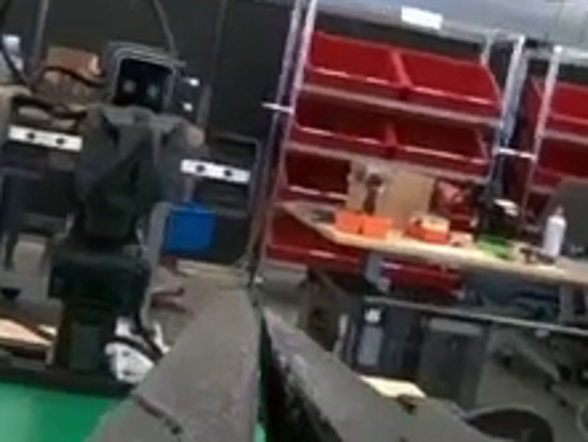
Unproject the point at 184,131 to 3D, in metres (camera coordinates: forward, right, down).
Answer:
(0.601, -0.079, -0.063)

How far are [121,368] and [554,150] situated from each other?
12.771 ft

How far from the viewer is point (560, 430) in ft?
11.290

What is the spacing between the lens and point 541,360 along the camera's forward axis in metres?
3.882

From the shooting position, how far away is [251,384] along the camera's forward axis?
82 mm

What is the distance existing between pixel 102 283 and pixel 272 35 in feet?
11.099

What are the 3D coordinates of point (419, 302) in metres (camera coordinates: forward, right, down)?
(3.026, 0.403, 0.270)

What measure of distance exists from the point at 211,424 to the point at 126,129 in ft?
1.724

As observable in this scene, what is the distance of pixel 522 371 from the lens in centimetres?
392.6

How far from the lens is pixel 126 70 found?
61.1 centimetres

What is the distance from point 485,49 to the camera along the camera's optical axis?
171.93 inches

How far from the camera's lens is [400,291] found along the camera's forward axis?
3.098 metres

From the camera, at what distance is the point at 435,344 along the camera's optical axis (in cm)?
297.6

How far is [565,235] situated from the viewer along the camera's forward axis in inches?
142.69

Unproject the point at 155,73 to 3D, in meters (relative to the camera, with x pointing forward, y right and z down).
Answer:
(0.617, -0.103, -0.108)
